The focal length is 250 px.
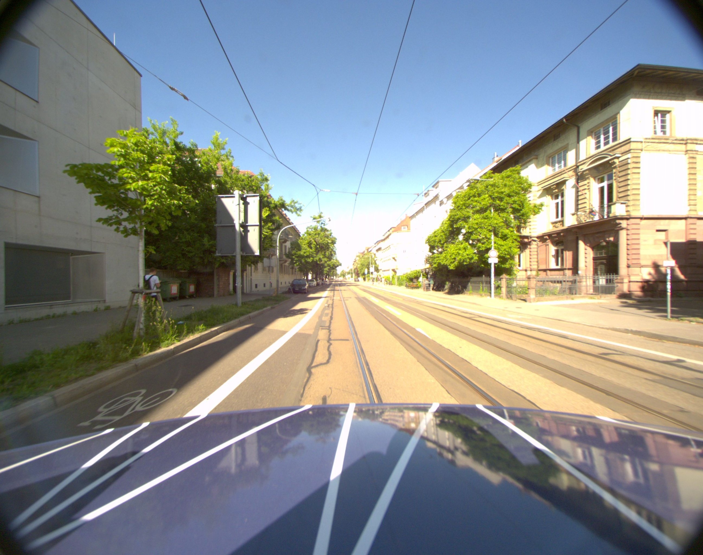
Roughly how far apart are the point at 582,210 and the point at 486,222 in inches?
257

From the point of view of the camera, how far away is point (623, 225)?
1468 centimetres

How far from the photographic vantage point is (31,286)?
28.1ft

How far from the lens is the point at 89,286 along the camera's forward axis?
10516 mm

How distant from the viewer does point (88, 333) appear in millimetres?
7301

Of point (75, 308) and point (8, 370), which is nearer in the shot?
point (8, 370)

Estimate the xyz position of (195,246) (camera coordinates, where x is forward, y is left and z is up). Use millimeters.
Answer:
(16794, 10669, 2275)

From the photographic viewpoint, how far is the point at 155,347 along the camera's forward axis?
5.50 meters

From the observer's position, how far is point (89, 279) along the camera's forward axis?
10500 millimetres

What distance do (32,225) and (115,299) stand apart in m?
4.17

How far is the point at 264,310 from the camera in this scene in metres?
12.6

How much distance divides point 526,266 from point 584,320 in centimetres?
1315

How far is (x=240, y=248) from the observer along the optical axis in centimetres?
1287

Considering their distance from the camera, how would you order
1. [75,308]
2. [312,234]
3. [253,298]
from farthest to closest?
1. [312,234]
2. [253,298]
3. [75,308]

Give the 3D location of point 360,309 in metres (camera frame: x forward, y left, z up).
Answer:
(12.93, -0.42, -1.54)

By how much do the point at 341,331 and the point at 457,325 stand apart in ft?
14.1

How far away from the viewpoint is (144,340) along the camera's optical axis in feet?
18.7

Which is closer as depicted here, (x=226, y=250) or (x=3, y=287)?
(x=3, y=287)

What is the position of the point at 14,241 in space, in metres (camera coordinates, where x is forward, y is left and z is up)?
(7.91, 10.85, 1.23)

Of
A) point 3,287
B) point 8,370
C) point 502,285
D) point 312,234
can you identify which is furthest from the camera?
point 312,234

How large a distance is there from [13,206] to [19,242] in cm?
114

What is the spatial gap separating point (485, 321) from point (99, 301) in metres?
16.4
